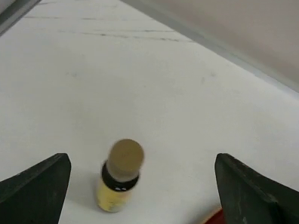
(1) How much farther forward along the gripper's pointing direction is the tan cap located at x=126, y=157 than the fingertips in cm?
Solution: Approximately 4.8 cm
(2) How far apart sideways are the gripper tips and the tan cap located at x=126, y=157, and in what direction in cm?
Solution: Left: 1.4 cm
